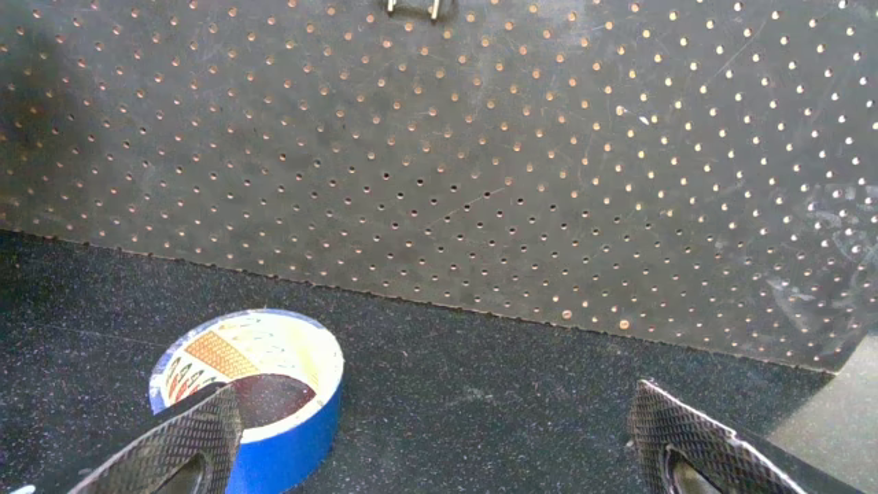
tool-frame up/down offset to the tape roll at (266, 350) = 0.10 meters down
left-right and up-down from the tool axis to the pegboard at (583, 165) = 0.10 meters right, 0.03 meters down
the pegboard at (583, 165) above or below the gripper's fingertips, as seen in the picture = Above
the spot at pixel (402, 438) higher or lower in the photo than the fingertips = Lower
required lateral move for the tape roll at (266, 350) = Left
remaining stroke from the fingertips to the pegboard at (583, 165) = 0.25 meters
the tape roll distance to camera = 0.26 meters
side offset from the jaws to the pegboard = 0.10 meters right
